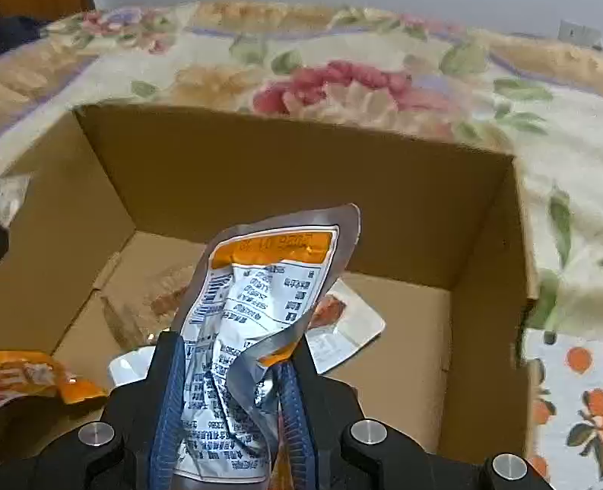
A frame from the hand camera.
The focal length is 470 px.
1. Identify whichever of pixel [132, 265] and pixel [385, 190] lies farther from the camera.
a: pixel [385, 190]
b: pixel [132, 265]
b
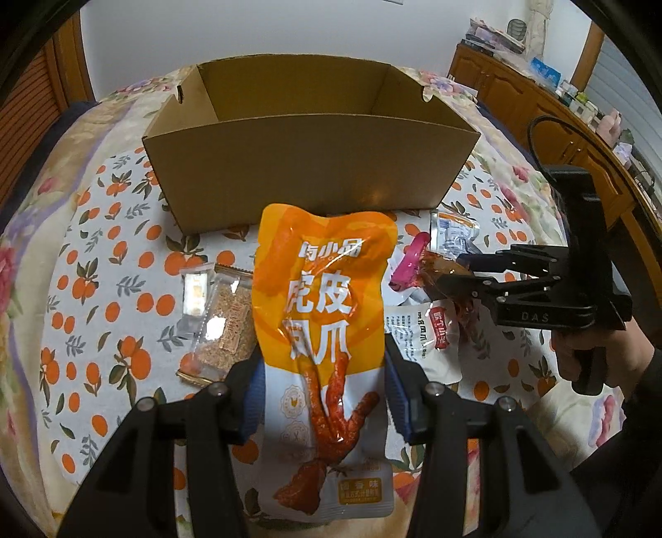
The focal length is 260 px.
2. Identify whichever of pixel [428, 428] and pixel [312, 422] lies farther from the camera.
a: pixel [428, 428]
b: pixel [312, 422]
b
